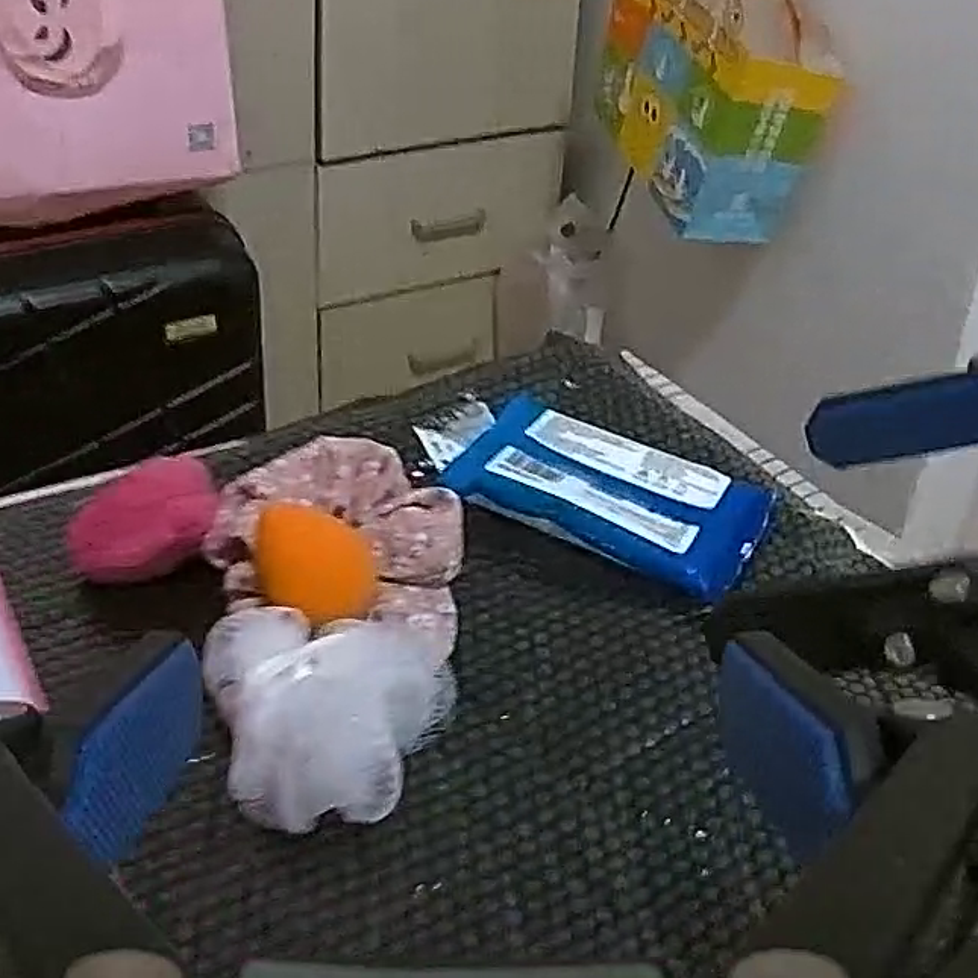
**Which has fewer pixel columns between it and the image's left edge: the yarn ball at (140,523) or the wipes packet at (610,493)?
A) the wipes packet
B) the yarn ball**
B) the yarn ball

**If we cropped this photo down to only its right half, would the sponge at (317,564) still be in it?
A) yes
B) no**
B) no

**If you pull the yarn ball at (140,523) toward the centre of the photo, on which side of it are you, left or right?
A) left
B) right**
B) right

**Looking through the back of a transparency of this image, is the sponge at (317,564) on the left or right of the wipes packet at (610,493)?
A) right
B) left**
A) right

